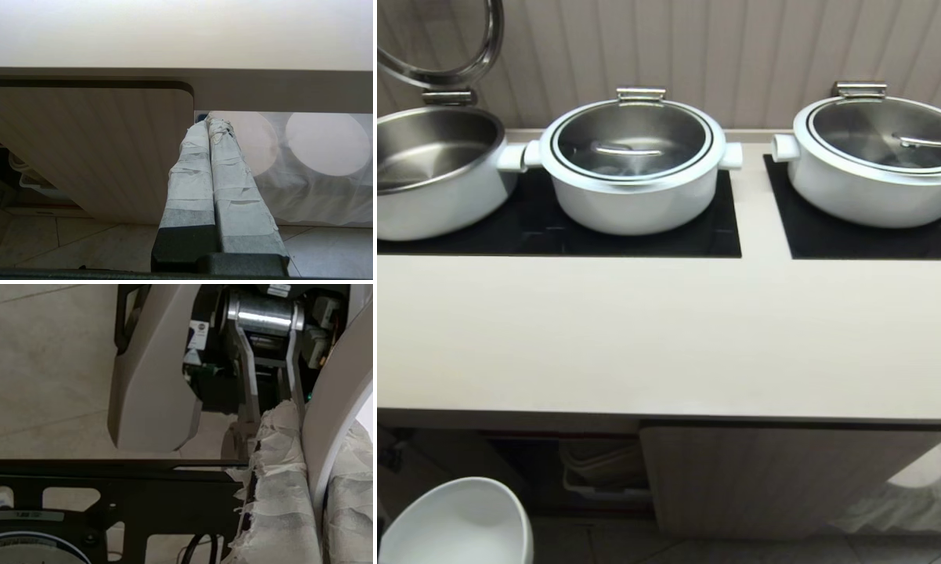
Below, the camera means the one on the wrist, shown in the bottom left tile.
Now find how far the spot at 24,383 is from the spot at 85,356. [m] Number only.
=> 0.17
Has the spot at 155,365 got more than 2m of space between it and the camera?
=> No.
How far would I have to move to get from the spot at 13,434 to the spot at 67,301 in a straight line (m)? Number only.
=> 0.41
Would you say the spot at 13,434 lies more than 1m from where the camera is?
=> Yes.
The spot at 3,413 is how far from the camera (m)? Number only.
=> 1.29
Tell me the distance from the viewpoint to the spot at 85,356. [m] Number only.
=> 1.22
